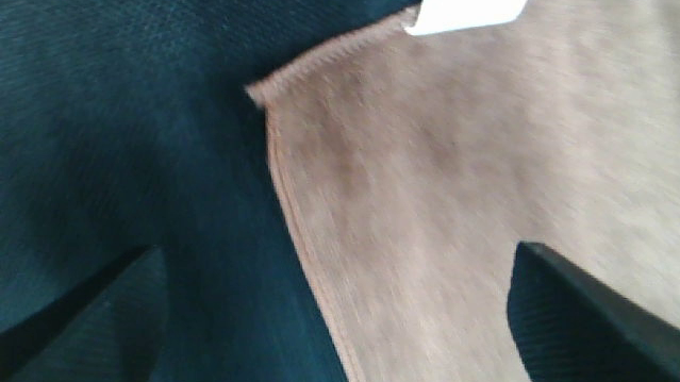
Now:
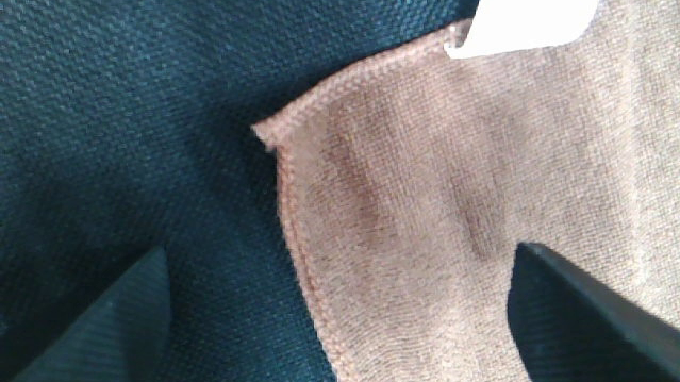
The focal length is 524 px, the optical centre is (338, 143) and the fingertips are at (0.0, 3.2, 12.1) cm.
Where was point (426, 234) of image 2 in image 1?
[393, 185]
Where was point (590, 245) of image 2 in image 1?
[533, 193]
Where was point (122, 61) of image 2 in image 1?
[139, 38]
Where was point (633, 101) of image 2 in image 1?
[567, 71]
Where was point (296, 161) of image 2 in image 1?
[282, 120]
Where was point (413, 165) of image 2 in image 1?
[381, 126]
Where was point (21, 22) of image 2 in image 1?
[56, 7]
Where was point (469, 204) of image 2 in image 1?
[430, 160]
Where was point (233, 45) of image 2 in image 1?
[229, 25]
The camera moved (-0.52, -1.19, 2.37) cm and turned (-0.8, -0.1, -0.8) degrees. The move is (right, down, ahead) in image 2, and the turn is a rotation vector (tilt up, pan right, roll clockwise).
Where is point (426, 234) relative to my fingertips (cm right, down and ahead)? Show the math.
Match in image 1: (393, 185)
Lens distortion: small
Corrected for the turn = (393, 185) rotated by (0.8, 0.1, 0.8) degrees = (393, 178)
Parallax in y = 178 − 234 = -56 px
Pixels from centre = 178 − 143 = 35 px
Depth = (focal length × move down − pixels from centre × move ahead) / parallax = (524 × (-1.19) − 35 × 2.37) / (-56) = (-623.56 − 82.95) / (-56) = -706.51 / (-56) = 12.6 cm
Right of the camera = (x − centre x) × depth / focal length = (426 − 338) × 12.6 / 524 = 2.1 cm
Down from the camera = (y − centre y) × depth / focal length = (234 − 143) × 12.6 / 524 = 2.2 cm
From the fingertips = (right, down, depth) − fingertips = (2.1, 2.2, 12.6) − (0.0, 3.2, 12.1) = (2.1, -1.0, 0.5) cm
Between the fingers? maybe
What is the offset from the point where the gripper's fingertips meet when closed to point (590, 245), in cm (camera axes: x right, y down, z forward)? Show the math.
Match in image 1: (533, 193)
Lens distortion: small
Corrected for the turn = (533, 193) rotated by (0.8, 0.1, 0.8) degrees = (533, 188)
Parallax in x = 533 − 590 = -57 px
Pixels from centre = 533 − 338 = 195 px
Depth = (focal length × move right − pixels from centre × move ahead) / parallax = (524 × (-0.52) − 195 × 2.37) / (-57) = (-272.48 − 462.15) / (-57) = -734.63 / (-57) = 12.9 cm
Right of the camera = (x − centre x) × depth / focal length = (590 − 338) × 12.9 / 524 = 6.2 cm
Down from the camera = (y − centre y) × depth / focal length = (245 − 143) × 12.9 / 524 = 2.5 cm
From the fingertips = (right, down, depth) − fingertips = (6.2, 2.5, 12.9) − (0.0, 3.2, 12.1) = (6.2, -0.7, 0.8) cm
Between the fingers? no
